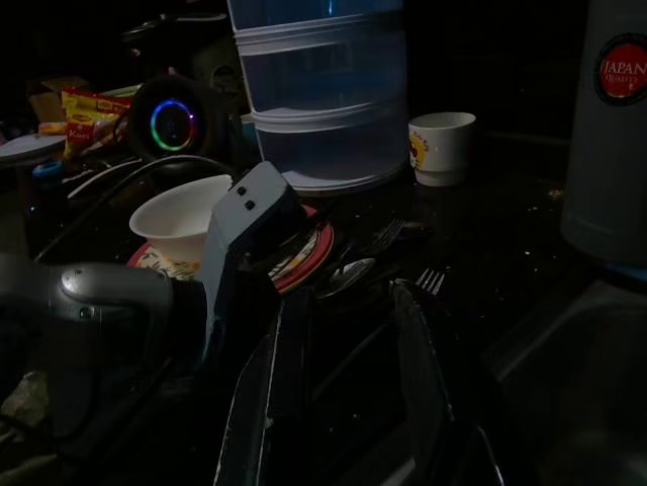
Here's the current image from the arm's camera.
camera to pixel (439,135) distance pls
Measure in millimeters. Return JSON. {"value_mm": 502}
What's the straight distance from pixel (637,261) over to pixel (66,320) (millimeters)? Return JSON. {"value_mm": 419}
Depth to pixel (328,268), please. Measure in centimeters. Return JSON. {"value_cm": 38.3}
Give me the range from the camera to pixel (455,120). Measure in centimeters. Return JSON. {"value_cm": 54.6}
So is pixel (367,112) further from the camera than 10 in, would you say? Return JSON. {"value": true}
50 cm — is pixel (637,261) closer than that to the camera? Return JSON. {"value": true}
